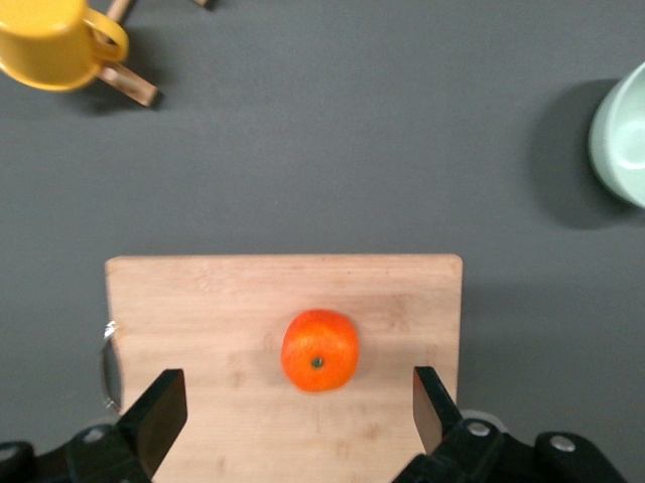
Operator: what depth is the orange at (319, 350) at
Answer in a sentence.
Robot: Measured from the camera, the orange at (319, 350) is 31.4 cm away.
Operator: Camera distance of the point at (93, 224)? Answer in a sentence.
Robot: The point at (93, 224) appears at a camera distance of 36.8 cm.
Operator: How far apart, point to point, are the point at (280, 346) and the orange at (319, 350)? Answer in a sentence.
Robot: The estimated distance from the orange at (319, 350) to the point at (280, 346) is 7.2 cm.
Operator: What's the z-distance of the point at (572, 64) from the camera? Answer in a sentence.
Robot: The camera is separated from the point at (572, 64) by 34.6 cm.
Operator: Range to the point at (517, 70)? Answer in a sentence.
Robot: Seen from the camera, the point at (517, 70) lies at a depth of 34.7 cm.
